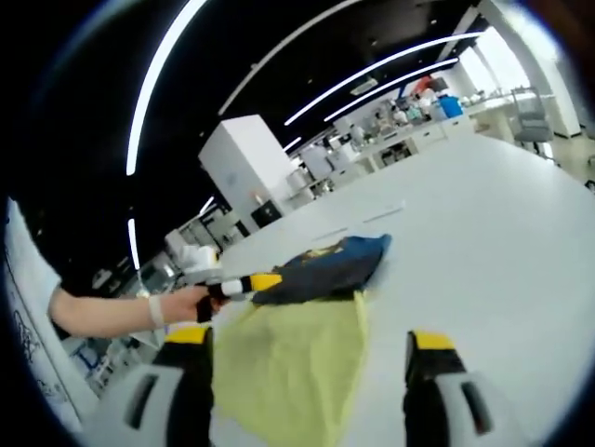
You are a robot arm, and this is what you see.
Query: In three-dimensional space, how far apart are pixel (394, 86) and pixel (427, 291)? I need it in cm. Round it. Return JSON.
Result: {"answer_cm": 749}
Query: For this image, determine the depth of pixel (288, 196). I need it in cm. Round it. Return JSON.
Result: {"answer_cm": 320}
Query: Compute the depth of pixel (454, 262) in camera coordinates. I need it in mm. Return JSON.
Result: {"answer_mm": 213}
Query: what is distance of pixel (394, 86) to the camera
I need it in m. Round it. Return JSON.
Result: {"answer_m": 4.64}
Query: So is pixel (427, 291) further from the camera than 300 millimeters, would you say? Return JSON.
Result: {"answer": false}
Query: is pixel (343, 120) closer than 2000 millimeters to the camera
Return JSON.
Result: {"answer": false}
